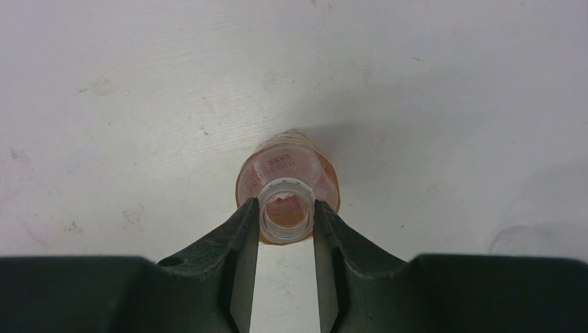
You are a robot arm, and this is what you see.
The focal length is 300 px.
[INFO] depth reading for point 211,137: 32 cm.
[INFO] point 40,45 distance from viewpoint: 31 cm.
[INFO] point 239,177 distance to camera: 18 cm.
